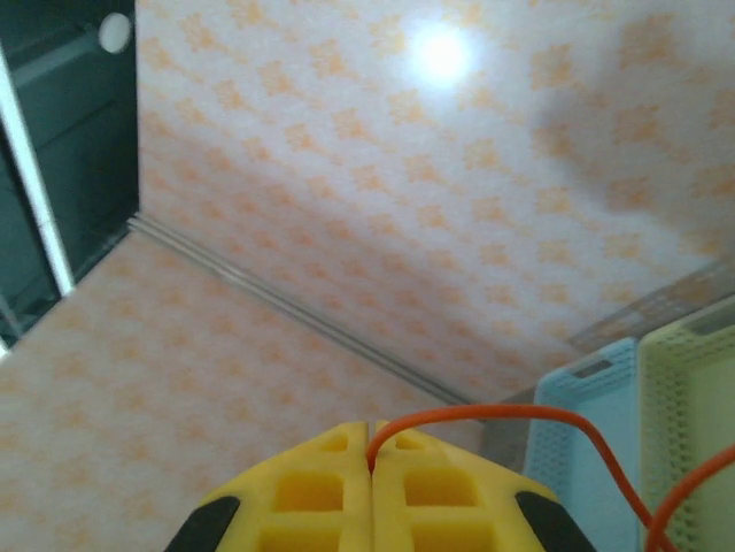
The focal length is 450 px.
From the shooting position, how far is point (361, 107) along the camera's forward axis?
0.628 meters

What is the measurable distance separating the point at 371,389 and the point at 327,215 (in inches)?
17.16

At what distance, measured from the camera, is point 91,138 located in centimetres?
331.1

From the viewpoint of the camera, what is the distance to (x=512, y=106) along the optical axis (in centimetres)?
55.5

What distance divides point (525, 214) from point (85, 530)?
84.8cm

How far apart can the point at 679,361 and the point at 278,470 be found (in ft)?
2.286

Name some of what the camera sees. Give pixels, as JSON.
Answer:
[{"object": "orange cable", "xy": [517, 412]}]

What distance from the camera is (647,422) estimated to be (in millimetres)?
548

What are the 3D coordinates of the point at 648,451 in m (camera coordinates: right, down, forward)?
(0.328, 0.212, 0.527)

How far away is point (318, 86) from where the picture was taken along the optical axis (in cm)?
62.6

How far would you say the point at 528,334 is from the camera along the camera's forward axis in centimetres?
85.0

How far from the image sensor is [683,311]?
2.242 ft

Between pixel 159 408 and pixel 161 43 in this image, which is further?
pixel 159 408

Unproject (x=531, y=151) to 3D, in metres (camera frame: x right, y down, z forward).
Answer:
(0.209, -0.159, 0.589)

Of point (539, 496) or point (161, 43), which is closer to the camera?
point (539, 496)

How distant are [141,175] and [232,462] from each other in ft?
1.941

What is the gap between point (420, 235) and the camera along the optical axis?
764 mm

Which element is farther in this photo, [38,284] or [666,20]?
[38,284]
